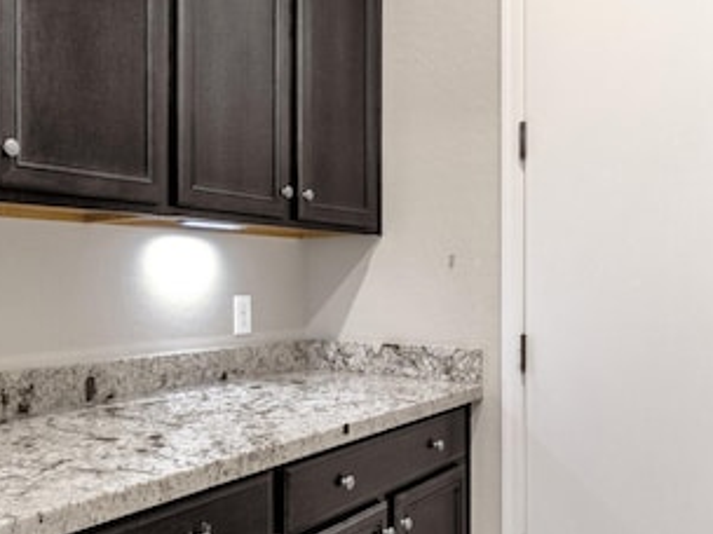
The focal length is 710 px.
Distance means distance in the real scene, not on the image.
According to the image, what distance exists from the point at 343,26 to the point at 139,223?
919 mm

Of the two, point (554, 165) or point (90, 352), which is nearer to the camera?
point (90, 352)

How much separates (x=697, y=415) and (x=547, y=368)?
0.38 m

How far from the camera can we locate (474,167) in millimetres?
2247

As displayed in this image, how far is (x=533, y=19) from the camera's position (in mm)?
2162

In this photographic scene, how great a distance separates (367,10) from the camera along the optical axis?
233 cm

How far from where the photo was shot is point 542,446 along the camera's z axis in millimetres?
2150

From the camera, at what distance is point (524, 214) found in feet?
7.15

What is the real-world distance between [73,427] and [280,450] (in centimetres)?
46

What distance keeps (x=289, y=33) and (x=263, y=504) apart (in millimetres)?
1263

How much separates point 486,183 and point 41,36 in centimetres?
138

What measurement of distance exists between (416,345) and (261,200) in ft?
2.55

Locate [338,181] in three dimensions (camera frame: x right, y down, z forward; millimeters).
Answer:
(-66, -263, 2197)

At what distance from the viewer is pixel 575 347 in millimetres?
2105

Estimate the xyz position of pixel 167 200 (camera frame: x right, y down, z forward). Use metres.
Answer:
(-0.44, -0.15, 1.57)

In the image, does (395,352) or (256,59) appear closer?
(256,59)

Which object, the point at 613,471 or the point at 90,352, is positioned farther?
the point at 613,471

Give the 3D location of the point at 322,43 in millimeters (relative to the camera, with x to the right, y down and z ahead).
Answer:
(-112, -664, 2114)

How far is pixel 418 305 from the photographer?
7.68ft

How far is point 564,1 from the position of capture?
2.12 meters

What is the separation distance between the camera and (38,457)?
1.20 metres
